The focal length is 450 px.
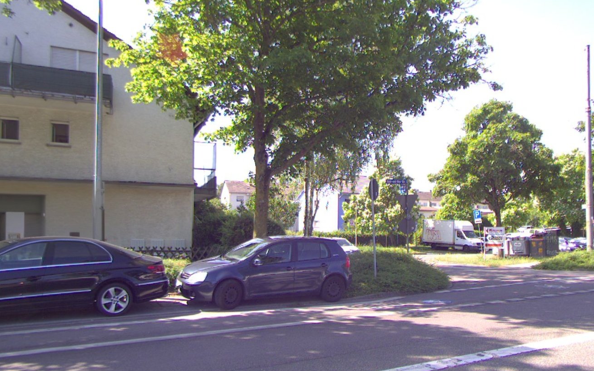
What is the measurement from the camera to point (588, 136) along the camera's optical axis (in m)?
24.8

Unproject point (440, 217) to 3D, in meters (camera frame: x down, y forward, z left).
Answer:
(3.27, 46.22, -15.02)

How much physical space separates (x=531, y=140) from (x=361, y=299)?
70.3 ft

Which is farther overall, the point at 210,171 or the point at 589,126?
the point at 589,126

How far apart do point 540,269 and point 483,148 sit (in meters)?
10.6

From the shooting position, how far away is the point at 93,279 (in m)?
8.29

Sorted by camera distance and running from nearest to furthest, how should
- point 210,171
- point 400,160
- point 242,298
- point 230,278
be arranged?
point 230,278 → point 242,298 → point 210,171 → point 400,160

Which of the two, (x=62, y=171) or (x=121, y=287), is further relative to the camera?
(x=62, y=171)

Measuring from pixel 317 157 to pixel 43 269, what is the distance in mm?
13172

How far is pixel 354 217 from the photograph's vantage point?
4577 centimetres

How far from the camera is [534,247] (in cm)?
3052

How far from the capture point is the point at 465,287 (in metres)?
12.1

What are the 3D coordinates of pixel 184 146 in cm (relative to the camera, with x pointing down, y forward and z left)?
(-150, 1883, 463)

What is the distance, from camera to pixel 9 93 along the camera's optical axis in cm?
1606

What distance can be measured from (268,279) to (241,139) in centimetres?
761

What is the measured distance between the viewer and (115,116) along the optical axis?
59.2 feet

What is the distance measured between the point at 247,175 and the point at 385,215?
110 ft

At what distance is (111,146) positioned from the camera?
17.9 meters

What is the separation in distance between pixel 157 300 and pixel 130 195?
364 inches

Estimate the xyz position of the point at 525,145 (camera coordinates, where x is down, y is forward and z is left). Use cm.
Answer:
(-221, 2541, -1312)

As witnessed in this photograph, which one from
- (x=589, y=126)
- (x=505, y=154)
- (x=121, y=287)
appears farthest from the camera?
(x=505, y=154)

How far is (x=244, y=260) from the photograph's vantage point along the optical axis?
9595 millimetres
